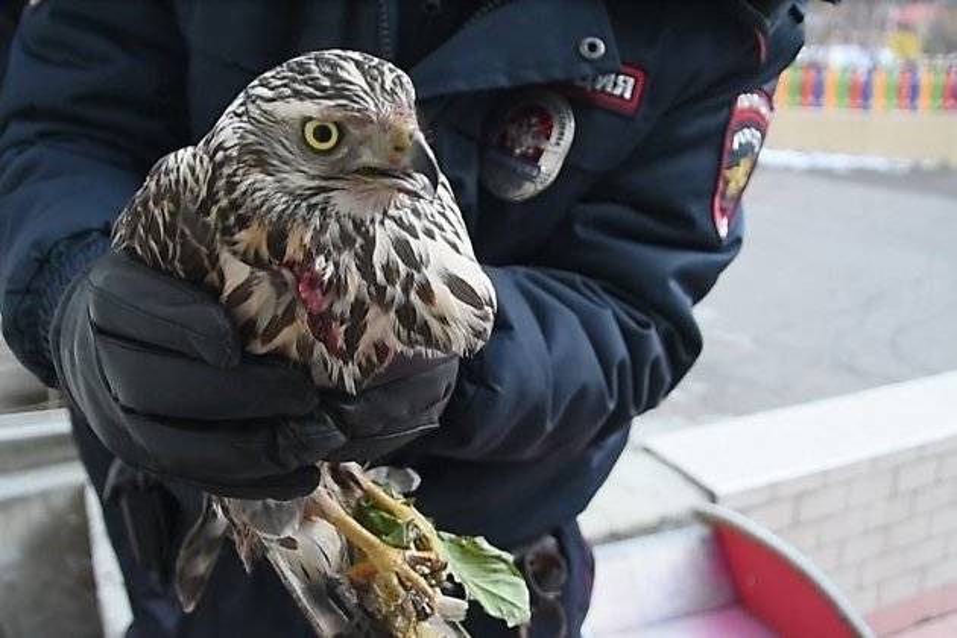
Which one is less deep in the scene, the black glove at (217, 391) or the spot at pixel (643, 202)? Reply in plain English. I'd say the black glove at (217, 391).
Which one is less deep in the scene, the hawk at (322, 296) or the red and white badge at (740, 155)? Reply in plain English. I'd say the hawk.
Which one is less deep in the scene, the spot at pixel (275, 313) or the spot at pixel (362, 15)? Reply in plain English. I'd say the spot at pixel (275, 313).
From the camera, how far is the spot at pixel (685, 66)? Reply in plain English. 4.1 ft from the camera.
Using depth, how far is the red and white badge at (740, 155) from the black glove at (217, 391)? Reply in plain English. My estimate is 1.4 ft.
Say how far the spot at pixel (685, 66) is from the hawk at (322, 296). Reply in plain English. Just about 1.1 ft.
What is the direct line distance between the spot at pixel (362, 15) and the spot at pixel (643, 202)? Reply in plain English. The distance is about 0.7 ft.
